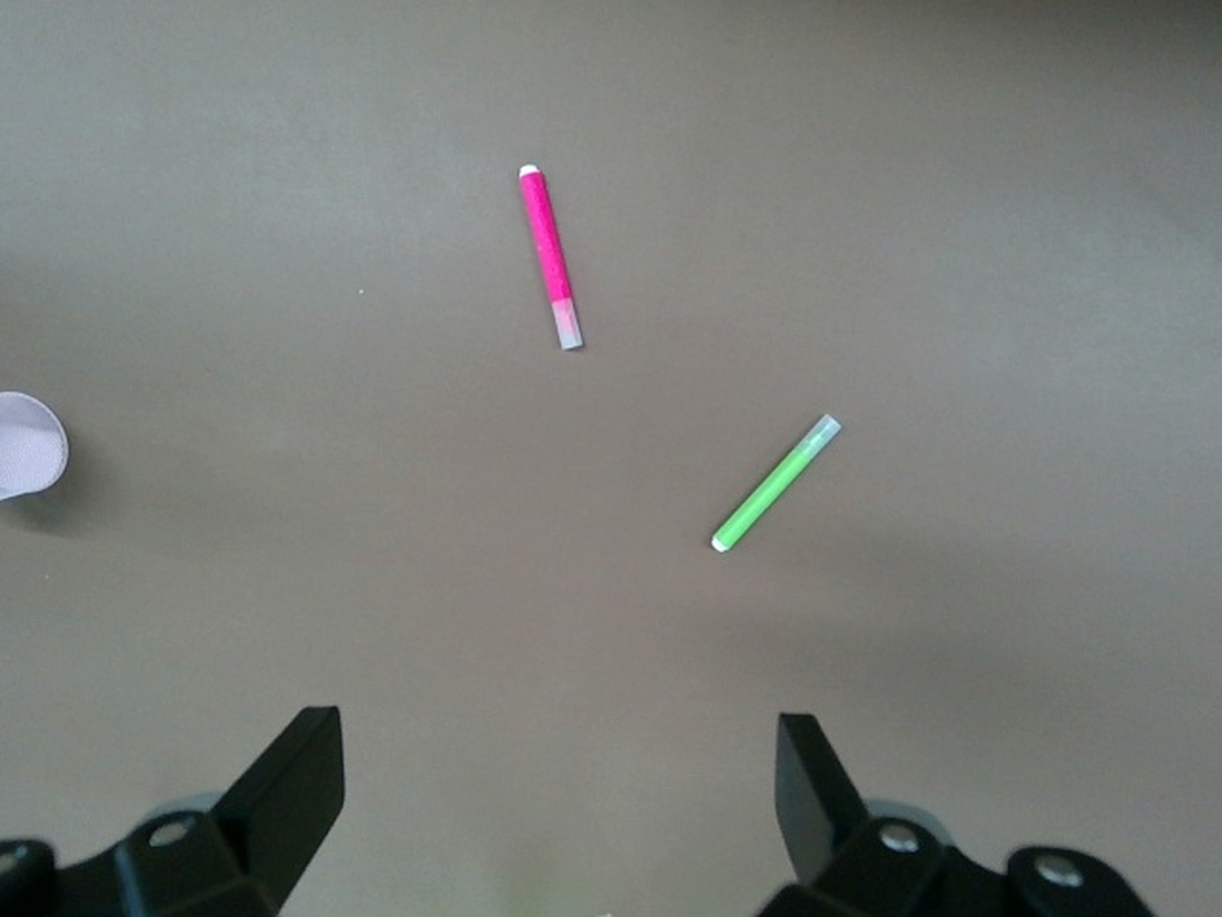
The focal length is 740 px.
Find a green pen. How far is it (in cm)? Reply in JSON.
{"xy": [791, 467], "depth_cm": 55.2}
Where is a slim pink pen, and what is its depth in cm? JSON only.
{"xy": [531, 182], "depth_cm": 52.7}
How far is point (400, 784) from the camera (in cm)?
63.7
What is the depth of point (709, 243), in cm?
53.7
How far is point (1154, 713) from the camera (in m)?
0.59
